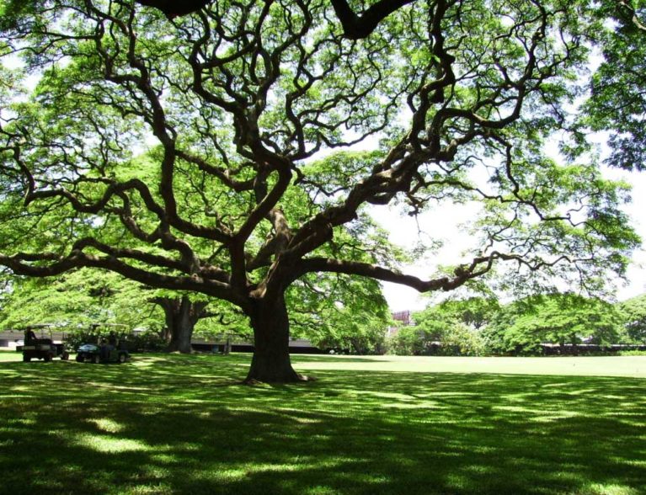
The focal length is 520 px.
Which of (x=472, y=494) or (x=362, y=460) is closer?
(x=472, y=494)

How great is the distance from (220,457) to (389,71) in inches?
651

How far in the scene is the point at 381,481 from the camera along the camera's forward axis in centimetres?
529

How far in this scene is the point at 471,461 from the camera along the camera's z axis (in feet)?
20.7

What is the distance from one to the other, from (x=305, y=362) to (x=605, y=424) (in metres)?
32.0

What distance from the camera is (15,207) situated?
69.4ft

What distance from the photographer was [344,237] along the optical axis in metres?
24.5

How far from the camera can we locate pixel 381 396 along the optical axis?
14.5 metres

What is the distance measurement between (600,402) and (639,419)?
2.93 metres

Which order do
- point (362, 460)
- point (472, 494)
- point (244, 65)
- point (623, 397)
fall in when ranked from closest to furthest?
point (472, 494) → point (362, 460) → point (623, 397) → point (244, 65)

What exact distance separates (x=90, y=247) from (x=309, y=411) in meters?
18.1

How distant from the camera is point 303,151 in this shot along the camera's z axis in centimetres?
1847

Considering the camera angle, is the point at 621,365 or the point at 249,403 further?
the point at 621,365

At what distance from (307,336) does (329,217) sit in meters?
32.1

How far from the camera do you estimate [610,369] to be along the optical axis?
33.4 meters

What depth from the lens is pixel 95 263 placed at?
17.2 meters

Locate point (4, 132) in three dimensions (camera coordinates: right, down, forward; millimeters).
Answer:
(-10918, -3943, 17984)

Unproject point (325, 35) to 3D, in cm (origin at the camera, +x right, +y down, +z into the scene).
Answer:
(9, -730, 1806)

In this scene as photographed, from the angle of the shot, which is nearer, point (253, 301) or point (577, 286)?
point (253, 301)

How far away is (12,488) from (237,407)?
617cm

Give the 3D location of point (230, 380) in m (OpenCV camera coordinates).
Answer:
(-3.37, 4.83, 19.08)

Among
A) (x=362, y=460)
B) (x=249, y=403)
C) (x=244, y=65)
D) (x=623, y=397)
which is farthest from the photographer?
(x=244, y=65)

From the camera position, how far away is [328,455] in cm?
644
